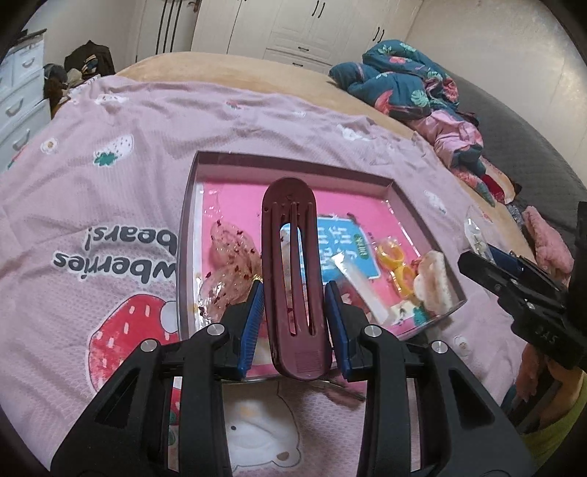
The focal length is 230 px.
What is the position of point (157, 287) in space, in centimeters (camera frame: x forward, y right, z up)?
(15.6, -11.1, -4.4)

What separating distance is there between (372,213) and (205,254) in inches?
9.44

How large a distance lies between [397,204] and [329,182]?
0.401ft

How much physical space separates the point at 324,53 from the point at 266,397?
283.4 centimetres

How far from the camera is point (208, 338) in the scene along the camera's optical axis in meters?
0.07

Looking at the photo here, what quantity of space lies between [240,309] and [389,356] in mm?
64

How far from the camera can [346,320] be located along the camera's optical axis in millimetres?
85

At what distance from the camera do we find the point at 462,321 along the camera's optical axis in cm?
23.1

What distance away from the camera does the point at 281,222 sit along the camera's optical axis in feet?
0.41

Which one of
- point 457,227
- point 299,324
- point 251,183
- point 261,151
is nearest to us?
point 299,324

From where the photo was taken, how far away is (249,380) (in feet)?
0.36

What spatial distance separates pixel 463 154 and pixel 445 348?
3.114ft

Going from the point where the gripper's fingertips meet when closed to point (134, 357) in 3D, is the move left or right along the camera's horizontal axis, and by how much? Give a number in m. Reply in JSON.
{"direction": "left", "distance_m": 0.055}

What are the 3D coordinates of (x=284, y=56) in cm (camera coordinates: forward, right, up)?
(189.8, -9.1, 193.2)

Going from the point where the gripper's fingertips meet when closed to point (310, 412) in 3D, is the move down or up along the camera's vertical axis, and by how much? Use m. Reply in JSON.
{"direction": "down", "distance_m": 0.097}

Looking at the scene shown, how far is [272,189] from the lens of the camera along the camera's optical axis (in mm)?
126

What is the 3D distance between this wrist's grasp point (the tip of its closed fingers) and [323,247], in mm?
115

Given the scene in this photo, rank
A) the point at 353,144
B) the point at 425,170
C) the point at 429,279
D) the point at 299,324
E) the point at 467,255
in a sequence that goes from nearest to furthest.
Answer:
1. the point at 299,324
2. the point at 467,255
3. the point at 429,279
4. the point at 353,144
5. the point at 425,170

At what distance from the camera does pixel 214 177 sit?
0.828ft

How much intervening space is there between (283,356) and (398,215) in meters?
0.31

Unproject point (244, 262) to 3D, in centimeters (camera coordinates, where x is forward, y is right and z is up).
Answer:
(16.8, -3.7, -2.2)

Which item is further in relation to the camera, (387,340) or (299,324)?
(299,324)

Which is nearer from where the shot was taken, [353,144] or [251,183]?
[251,183]

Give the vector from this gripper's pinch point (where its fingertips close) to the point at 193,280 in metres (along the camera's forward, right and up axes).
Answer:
(0.042, -0.082, -0.004)

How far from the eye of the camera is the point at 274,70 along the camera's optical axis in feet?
3.01

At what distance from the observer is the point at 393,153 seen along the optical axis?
51.6 centimetres

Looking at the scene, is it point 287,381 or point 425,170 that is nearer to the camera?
point 287,381
